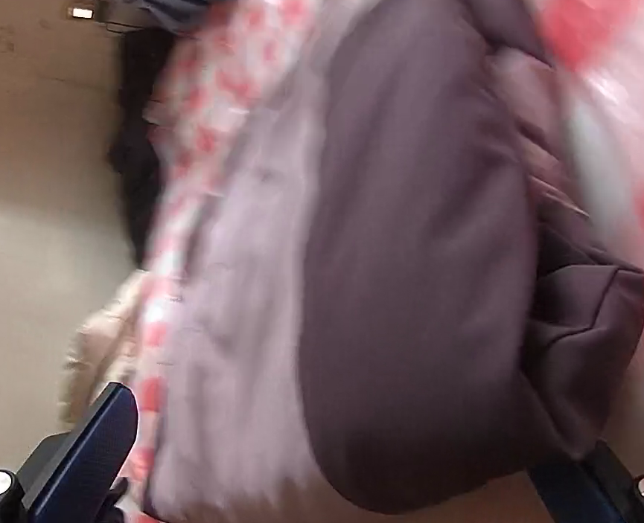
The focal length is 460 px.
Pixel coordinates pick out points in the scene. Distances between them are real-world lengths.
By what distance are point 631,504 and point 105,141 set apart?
1.490 meters

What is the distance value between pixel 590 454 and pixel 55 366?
1.080 meters

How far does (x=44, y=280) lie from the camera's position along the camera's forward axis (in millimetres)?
1002

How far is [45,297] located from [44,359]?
6.51 inches

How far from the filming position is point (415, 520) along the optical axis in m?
0.176

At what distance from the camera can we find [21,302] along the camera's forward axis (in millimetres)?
938

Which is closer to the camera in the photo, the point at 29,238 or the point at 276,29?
the point at 276,29

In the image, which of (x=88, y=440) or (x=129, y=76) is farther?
(x=129, y=76)

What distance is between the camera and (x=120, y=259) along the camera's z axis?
114.0 centimetres

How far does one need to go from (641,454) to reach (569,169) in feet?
0.328

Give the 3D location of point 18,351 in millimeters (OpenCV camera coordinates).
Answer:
(-696, 207, 875)

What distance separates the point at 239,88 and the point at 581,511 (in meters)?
0.899

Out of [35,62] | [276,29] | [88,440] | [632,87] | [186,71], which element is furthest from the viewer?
[35,62]

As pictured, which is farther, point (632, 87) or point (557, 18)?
point (557, 18)

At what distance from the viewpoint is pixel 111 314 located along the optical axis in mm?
770

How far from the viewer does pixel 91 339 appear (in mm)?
702

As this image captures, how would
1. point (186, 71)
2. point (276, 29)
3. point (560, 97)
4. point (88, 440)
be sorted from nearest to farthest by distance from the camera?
1. point (88, 440)
2. point (560, 97)
3. point (276, 29)
4. point (186, 71)

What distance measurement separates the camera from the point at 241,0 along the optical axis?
92.4cm

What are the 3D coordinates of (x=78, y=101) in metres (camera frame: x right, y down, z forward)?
(-0.809, -0.533, 1.311)

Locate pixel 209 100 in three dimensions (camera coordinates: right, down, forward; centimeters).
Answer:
(-24.2, -34.6, 92.9)

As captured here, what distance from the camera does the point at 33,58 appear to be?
4.008ft

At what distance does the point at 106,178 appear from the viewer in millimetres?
1235
